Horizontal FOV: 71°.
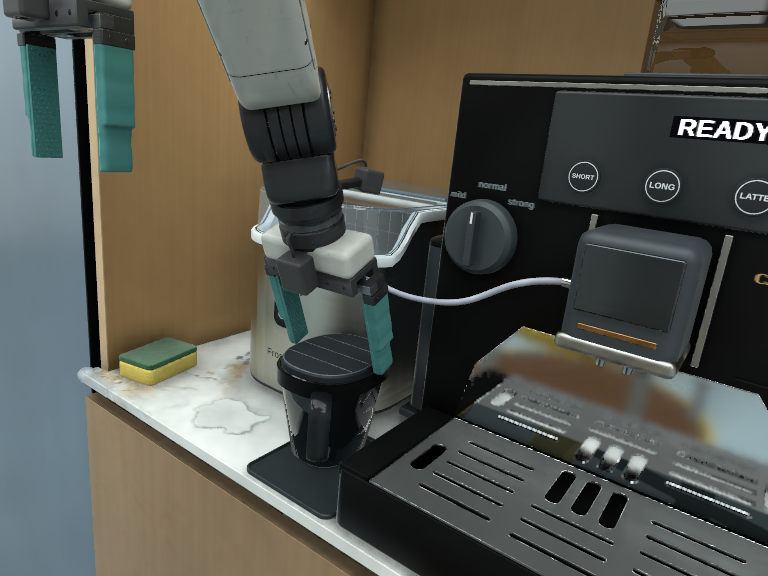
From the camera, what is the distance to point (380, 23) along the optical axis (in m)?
1.07

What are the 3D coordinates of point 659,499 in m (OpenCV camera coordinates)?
(0.256, 0.197, 0.504)

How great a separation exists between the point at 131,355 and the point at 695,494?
714mm

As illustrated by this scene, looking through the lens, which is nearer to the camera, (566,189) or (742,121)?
(742,121)

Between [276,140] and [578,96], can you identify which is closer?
[276,140]

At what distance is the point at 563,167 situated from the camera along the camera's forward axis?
501 mm

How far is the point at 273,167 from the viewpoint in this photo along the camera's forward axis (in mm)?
473

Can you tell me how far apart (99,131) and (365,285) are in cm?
25.8

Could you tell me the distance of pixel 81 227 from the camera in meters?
0.76

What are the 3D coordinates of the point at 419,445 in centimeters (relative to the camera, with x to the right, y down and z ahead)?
(3.6, 16.2, 55.6)

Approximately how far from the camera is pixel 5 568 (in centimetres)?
123.8

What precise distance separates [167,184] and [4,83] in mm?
305

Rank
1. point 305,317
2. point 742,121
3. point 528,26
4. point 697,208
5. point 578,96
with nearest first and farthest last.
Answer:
1. point 742,121
2. point 697,208
3. point 578,96
4. point 305,317
5. point 528,26

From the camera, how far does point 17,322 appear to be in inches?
37.56

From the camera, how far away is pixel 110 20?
41.2 centimetres

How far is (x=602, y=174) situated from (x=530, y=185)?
0.224 ft

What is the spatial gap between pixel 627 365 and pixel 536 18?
2.285 feet

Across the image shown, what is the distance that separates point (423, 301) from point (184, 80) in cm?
50.3

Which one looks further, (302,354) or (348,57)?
(348,57)

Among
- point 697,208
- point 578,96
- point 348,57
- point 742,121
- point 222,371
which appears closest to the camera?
point 742,121

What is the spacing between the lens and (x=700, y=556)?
43.7 centimetres

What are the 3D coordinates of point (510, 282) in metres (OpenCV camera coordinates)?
(0.118, -0.005, 0.507)

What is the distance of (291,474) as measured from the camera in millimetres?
598
